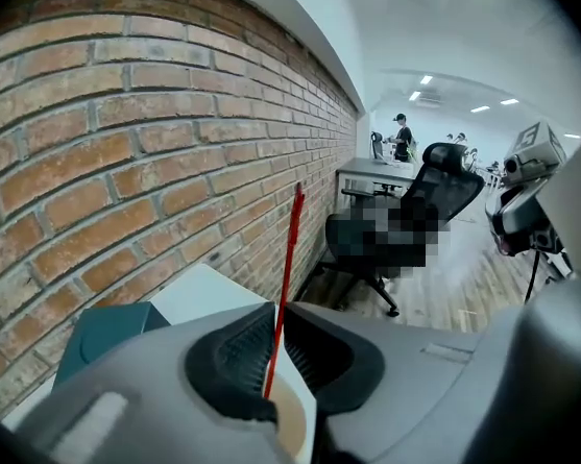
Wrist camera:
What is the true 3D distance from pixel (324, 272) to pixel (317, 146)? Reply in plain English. A straight line from pixel (324, 272) to pixel (317, 146) would be 974 mm long.
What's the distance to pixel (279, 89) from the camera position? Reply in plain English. The camera sees pixel (279, 89) at a depth of 427 mm.
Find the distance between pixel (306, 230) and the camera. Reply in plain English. Pixel (306, 230) has a depth from the camera of 904 mm.
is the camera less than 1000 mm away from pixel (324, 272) No
